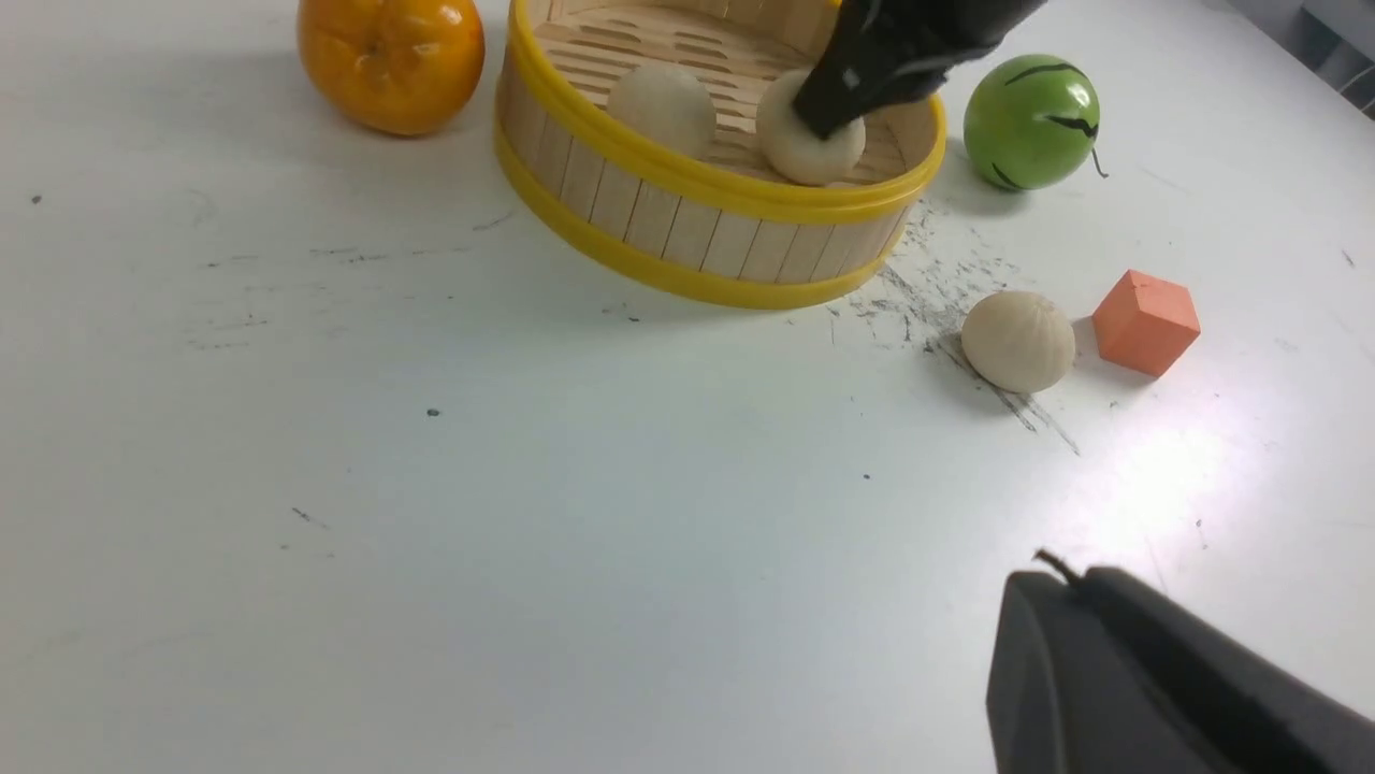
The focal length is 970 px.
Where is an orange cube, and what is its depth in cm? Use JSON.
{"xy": [1143, 318], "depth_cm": 48.9}
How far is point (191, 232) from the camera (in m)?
0.394
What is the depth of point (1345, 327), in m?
0.607
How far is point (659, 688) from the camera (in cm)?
32.0
